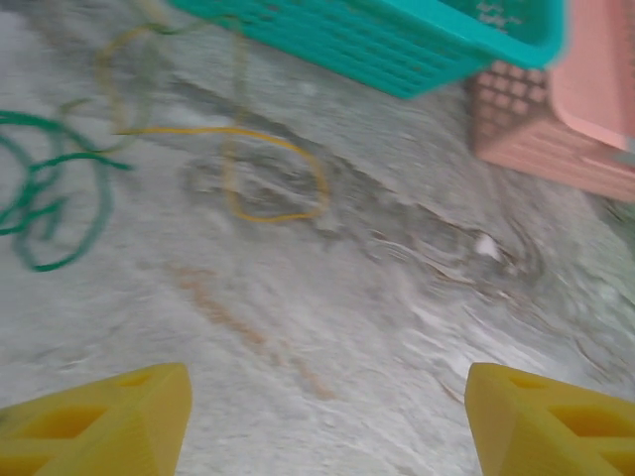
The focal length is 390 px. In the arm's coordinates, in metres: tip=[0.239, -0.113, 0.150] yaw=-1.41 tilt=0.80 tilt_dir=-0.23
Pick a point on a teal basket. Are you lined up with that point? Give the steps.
Teal basket: pixel (404, 49)
Going straight down, the gripper lands at: (236, 365)
Offset right in the picture: about 0.076 m
Offset up in the picture: about 0.180 m
Picture right, in the arm's axes = (cos(yaw), sin(yaw)) = (cos(-1.41), sin(-1.41)) = (0.160, -0.987)
Picture up, in the arm's axes = (-sin(yaw), cos(yaw)) = (0.987, 0.160)
Move = offset right * picture right + offset up * picture up = 0.076 * (0.160, -0.987) + 0.180 * (0.987, 0.160) = (0.190, -0.046) m
Target = tip + move = (0.239, -0.113) + (0.190, -0.046) = (0.429, -0.159) m
Length of the move = sqrt(0.190^2 + (-0.046)^2) = 0.195 m
Lined up (within 0.02 m)? 0.195 >= 0.02, so no
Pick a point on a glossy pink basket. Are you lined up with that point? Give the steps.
Glossy pink basket: pixel (559, 124)
Going straight down, the gripper lands at: (236, 365)
Offset right in the picture: about 0.179 m
Offset up in the picture: about 0.145 m
Picture right, in the arm's axes = (cos(yaw), sin(yaw)) = (cos(-1.41), sin(-1.41)) = (0.160, -0.987)
Picture up, in the arm's axes = (-sin(yaw), cos(yaw)) = (0.987, 0.160)
Move = offset right * picture right + offset up * picture up = 0.179 * (0.160, -0.987) + 0.145 * (0.987, 0.160) = (0.172, -0.153) m
Target = tip + move = (0.239, -0.113) + (0.172, -0.153) = (0.411, -0.266) m
Length of the move = sqrt(0.172^2 + (-0.153)^2) = 0.230 m
Lined up (within 0.02 m)? 0.230 >= 0.02, so no
